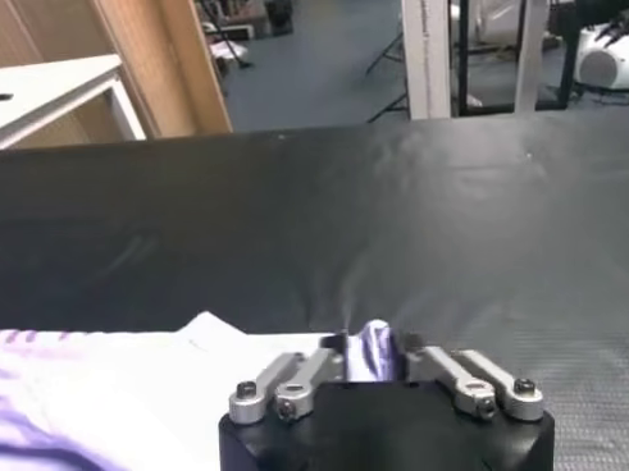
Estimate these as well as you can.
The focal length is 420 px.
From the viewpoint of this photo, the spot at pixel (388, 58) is 3435 mm away.
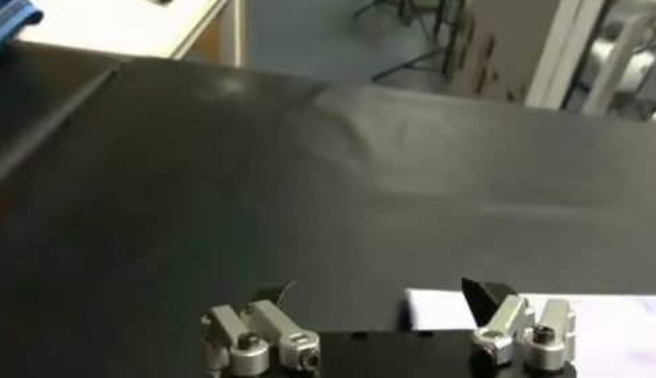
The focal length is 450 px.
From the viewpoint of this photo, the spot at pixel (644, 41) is 1846 mm away.
